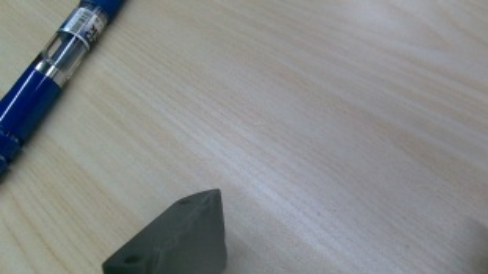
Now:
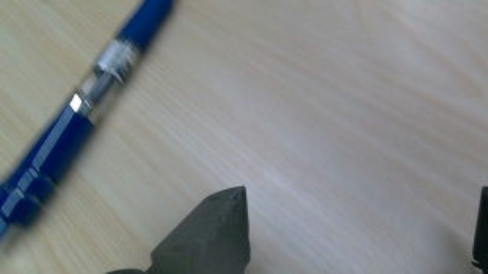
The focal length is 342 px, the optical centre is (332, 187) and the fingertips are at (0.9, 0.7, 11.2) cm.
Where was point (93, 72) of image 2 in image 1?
[58, 38]
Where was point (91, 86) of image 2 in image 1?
[56, 50]
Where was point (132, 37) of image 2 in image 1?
[99, 5]
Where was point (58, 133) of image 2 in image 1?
[23, 95]
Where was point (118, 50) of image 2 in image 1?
[83, 16]
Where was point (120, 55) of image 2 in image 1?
[85, 20]
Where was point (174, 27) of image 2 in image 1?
out of view
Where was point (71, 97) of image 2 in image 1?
[37, 63]
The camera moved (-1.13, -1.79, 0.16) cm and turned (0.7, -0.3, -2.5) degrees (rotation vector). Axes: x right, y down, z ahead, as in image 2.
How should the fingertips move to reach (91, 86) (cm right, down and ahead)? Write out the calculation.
Match in image 1: (56, 50)
Lens distortion: small
Without the rotation = (56, 50) rotated by (-0.7, 0.3, 2.5) degrees = (66, 44)
Parallax in y = 44 − 86 = -42 px
Pixels from centre = 44 − 187 = -143 px
Depth = (focal length × move down − pixels from centre × move ahead) ÷ parallax = (342 × (-1.79) − (-143) × 0.16) ÷ (-42) = (-612.18 − (-22.88)) ÷ (-42) = -589.3 ÷ (-42) = 14.0 cm
Right of the camera = (x − centre x) × depth ÷ focal length = (91 − 332) × 14.0 ÷ 342 = -9.9 cm
Down from the camera = (y − centre y) × depth ÷ focal length = (86 − 187) × 14.0 ÷ 342 = -4.1 cm
Offset = (right, down, depth) − fingertips = (-9.9, -4.1, 14.0) − (0.9, 0.7, 11.2) = (-10.8, -4.8, 2.8) cm
Between the fingers? no
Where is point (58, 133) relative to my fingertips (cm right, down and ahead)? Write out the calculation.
Match in image 1: (23, 95)
Lens distortion: small
Without the rotation = (23, 95) rotated by (-0.7, 0.3, 2.5) degrees = (31, 87)
Parallax in y = 87 − 133 = -46 px
Pixels from centre = 87 − 187 = -100 px
Depth = (focal length × move down − pixels from centre × move ahead) ÷ parallax = (342 × (-1.79) − (-100) × 0.16) ÷ (-46) = (-612.18 − (-16)) ÷ (-46) = -596.18 ÷ (-46) = 13.0 cm
Right of the camera = (x − centre x) × depth ÷ focal length = (58 − 332) × 13.0 ÷ 342 = -10.4 cm
Down from the camera = (y − centre y) × depth ÷ focal length = (133 − 187) × 13.0 ÷ 342 = -2.1 cm
Offset = (right, down, depth) − fingertips = (-10.4, -2.1, 13.0) − (0.9, 0.7, 11.2) = (-11.3, -2.8, 1.8) cm
Between the fingers? no
